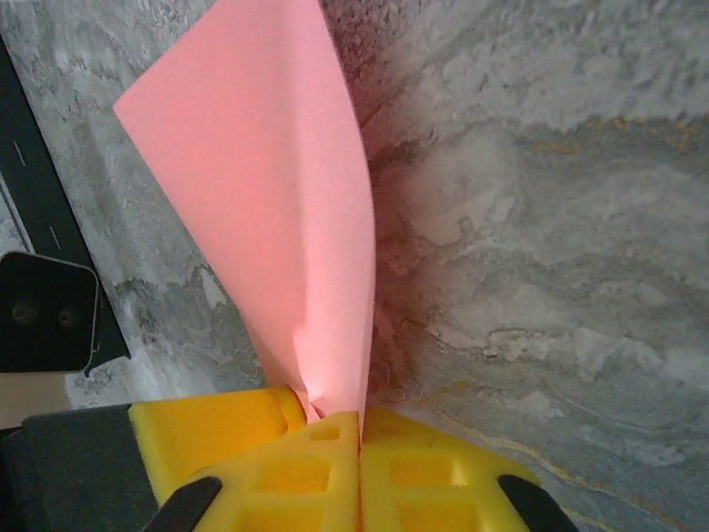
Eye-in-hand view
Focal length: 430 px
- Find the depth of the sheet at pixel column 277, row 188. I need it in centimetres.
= 10.7
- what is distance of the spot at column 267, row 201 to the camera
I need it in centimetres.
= 11.2
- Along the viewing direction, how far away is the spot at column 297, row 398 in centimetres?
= 13.4
